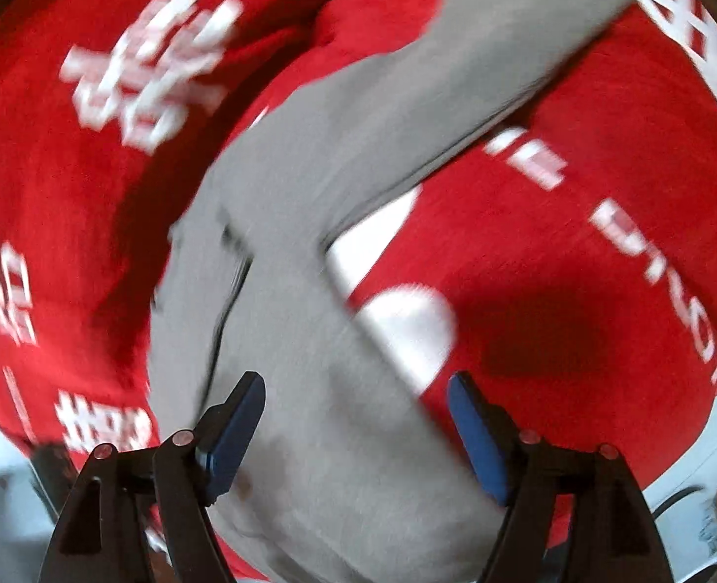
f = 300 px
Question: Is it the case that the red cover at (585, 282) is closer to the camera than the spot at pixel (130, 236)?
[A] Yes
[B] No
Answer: A

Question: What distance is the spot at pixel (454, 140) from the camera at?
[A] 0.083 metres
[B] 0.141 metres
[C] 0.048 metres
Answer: B

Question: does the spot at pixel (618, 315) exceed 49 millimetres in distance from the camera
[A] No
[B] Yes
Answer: B

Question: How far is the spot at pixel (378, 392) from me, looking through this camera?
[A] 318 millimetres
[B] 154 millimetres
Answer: B

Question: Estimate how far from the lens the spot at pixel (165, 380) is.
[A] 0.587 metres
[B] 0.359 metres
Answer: B

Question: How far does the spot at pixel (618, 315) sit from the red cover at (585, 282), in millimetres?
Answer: 23 millimetres.

